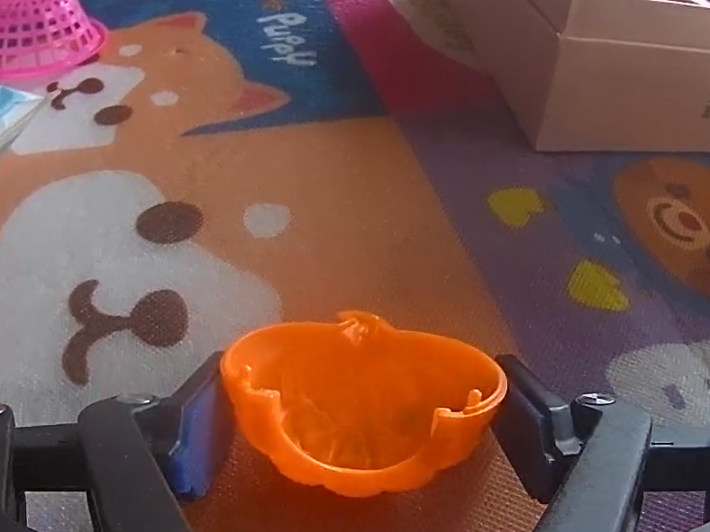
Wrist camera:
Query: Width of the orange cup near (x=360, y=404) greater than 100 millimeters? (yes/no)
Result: No.
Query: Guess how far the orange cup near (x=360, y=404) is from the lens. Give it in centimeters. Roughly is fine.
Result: 14 centimeters.
